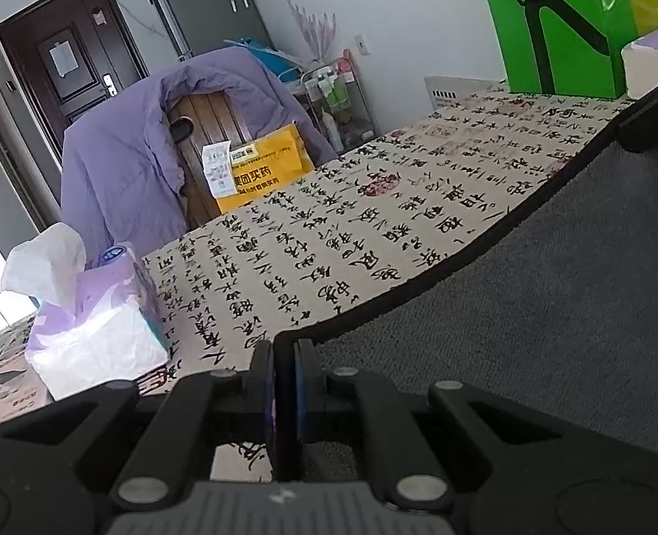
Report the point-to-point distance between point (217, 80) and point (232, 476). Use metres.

The real-world distance between point (217, 80) and point (232, 476) is approximately 0.792 m.

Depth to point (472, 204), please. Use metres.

Along the camera's viewing axis, point (472, 204) is 0.379 m out.

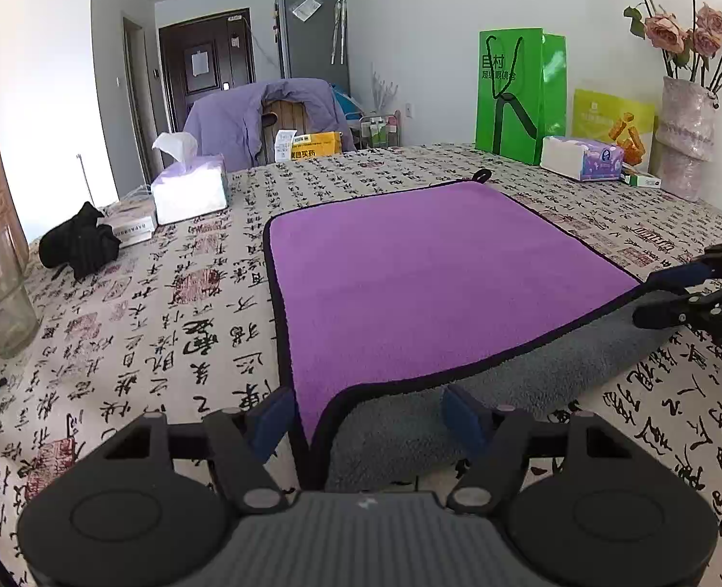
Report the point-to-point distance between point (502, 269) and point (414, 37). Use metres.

The real-world distance between point (502, 269) and point (414, 37) is approximately 1.860 m.

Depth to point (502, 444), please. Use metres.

Along the camera's viewing axis, point (502, 444) is 0.075 m out.

